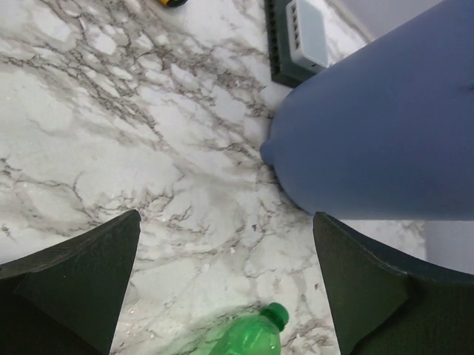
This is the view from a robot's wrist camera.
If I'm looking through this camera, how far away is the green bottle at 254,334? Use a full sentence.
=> The distance between the lens and the green bottle at 254,334 is 11.9 in.
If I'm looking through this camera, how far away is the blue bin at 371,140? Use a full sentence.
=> The distance between the lens and the blue bin is 10.8 in.
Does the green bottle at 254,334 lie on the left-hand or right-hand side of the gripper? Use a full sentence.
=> In the photo, the green bottle at 254,334 is found to the right of the gripper.
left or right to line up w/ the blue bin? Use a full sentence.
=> With respect to the fingers, the blue bin is located on the right.
